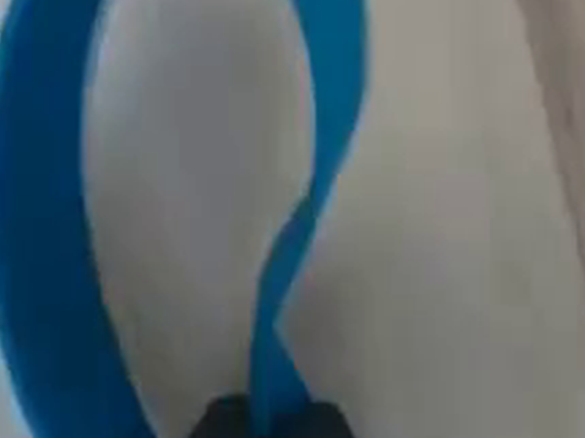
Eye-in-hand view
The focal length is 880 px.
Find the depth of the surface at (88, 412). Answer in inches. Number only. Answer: 3.8
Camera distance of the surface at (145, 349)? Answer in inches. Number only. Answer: 3.8
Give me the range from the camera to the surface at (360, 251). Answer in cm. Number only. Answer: 9.8
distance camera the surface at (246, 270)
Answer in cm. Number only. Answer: 9.7
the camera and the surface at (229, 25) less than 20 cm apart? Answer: yes
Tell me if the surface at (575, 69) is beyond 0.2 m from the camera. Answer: no
